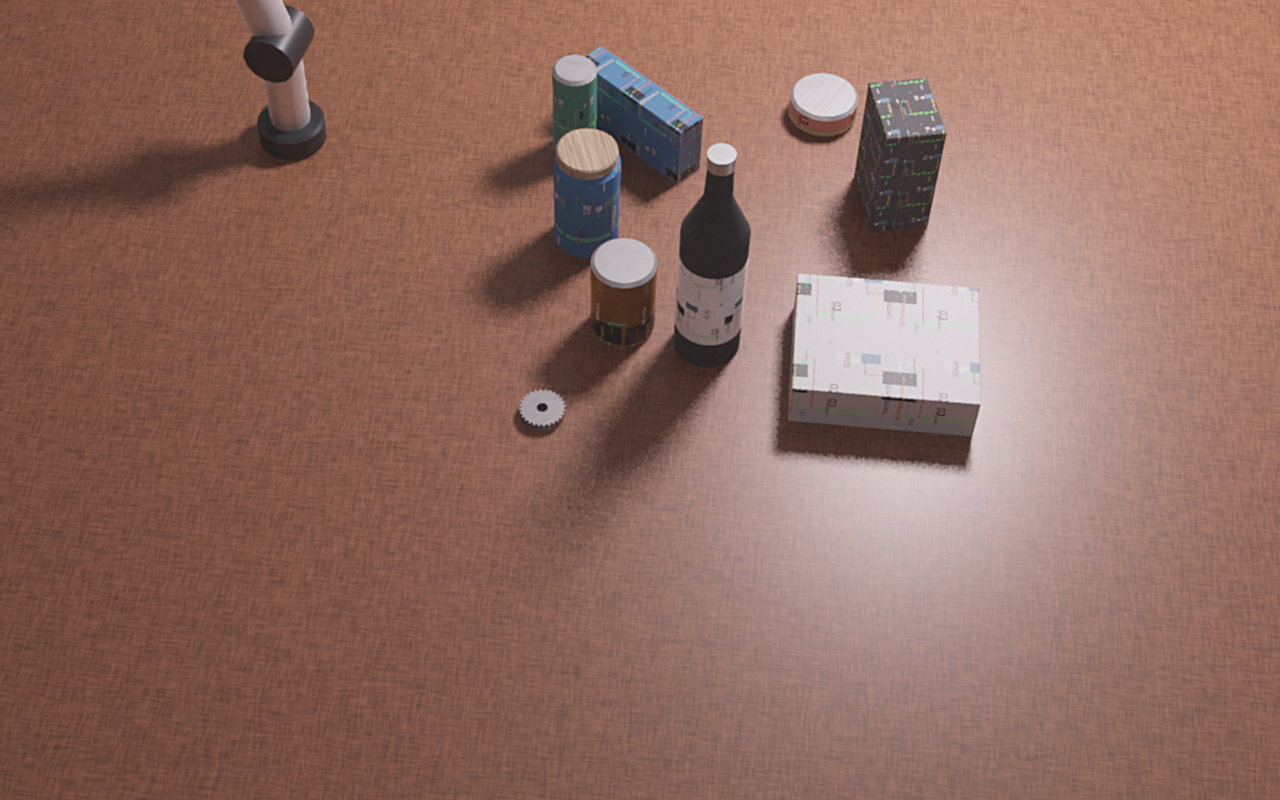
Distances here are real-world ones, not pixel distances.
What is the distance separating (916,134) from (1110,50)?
18.50 inches

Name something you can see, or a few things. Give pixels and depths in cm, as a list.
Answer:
- gear (542, 418): 219.6 cm

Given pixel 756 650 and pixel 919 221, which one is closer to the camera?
pixel 756 650

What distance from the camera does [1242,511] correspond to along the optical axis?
2.16 meters

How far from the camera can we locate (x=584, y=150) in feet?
7.43

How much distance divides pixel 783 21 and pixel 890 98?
0.36 meters

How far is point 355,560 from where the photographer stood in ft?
6.85

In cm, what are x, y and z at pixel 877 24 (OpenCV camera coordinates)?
(31.3, -49.4, 263.1)

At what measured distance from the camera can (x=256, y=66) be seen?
2.34 metres

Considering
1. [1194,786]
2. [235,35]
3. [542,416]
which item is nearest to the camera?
[1194,786]

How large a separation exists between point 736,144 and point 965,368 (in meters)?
0.47

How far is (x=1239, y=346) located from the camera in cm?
230.3

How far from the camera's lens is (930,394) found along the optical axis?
7.128ft

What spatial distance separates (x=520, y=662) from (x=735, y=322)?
1.523 feet

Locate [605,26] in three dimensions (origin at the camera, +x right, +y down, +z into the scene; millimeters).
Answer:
(-45, -488, 2614)

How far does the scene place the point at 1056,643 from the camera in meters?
2.05

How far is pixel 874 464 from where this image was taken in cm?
218.4

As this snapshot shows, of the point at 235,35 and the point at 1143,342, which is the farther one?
the point at 235,35
